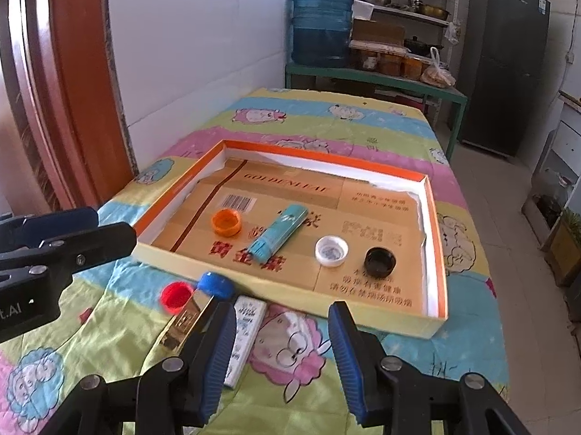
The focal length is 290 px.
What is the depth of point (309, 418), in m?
0.169
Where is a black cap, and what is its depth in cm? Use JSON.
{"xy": [379, 260], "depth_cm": 26.3}
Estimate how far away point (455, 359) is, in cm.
19.5
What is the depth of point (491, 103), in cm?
157.2
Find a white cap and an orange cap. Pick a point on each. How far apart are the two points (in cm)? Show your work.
White cap: at (332, 249), depth ≈ 28.0 cm
Orange cap: at (226, 222), depth ≈ 30.5 cm
Gap in the image plane ≈ 11.4 cm
Depth gap = 30.5 - 28.0 = 2.5 cm
Distance = √(gap in the image plane² + depth gap²) = √(11.4² + 2.5²) = 11.7 cm
